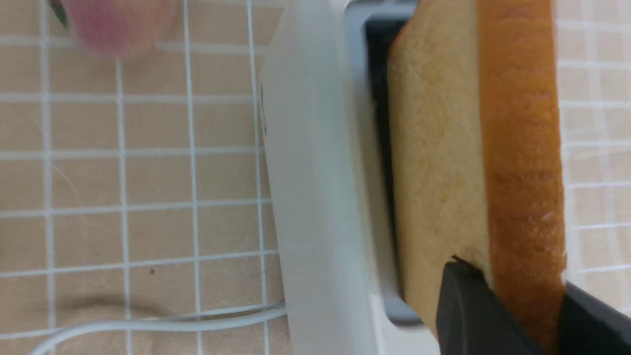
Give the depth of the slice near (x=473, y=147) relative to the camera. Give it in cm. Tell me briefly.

10.3 cm, roughly.

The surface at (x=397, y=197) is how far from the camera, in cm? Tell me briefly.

18.0 cm or so.

